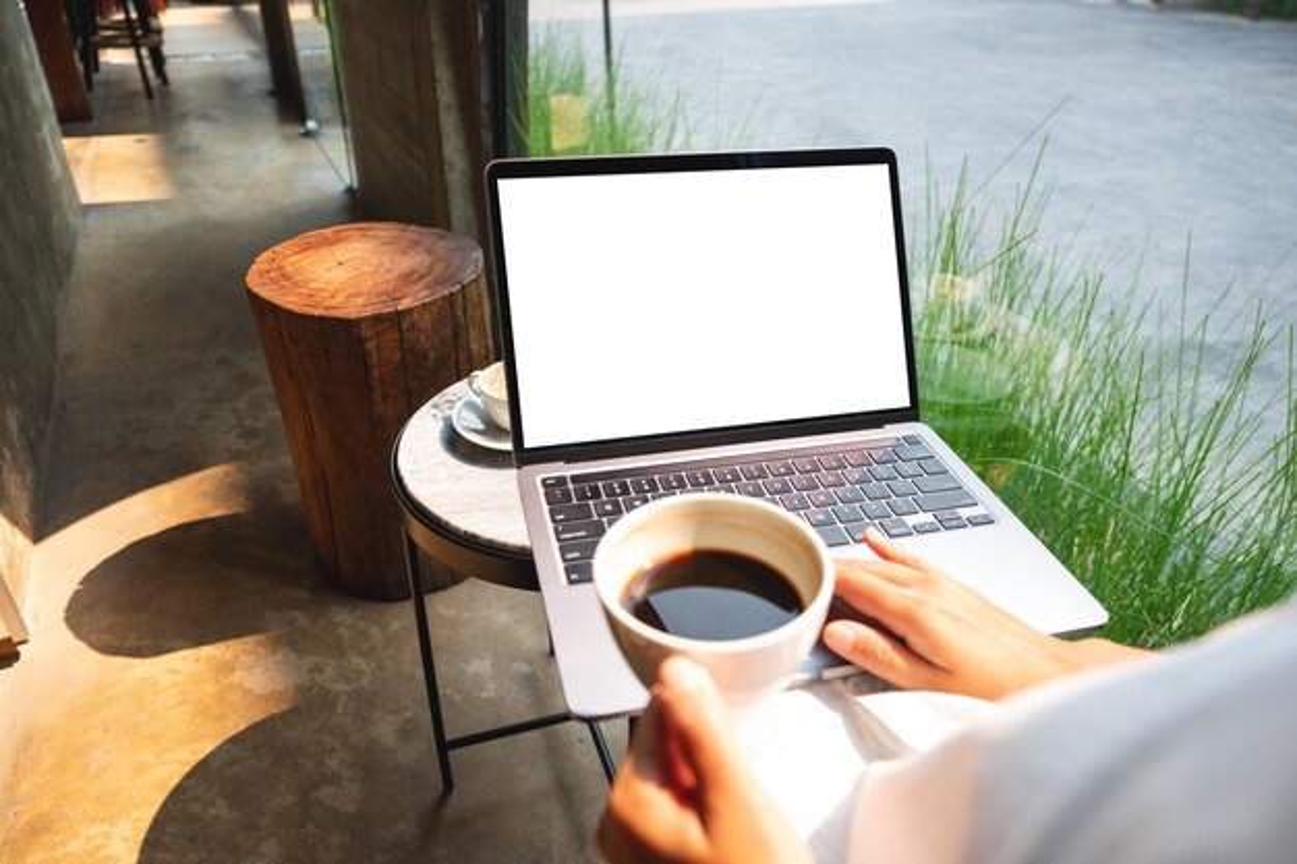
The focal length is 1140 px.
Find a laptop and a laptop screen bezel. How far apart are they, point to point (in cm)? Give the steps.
Laptop: at (728, 378), depth: about 77.2 cm
Laptop screen bezel: at (659, 168), depth: about 75.0 cm
Gap across the image: about 14.4 cm
Depth gap = 77.2 - 75.0 = 2.2 cm
Distance = sqrt(gap across the image^2 + depth gap^2) = sqrt(14.4^2 + 2.2^2) = 14.6 cm
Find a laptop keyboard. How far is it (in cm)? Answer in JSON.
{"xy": [782, 481], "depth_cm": 74.3}
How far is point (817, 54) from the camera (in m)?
1.112
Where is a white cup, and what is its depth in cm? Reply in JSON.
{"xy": [732, 535], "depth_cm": 53.5}
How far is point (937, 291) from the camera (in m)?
1.049
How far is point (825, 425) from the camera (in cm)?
78.0
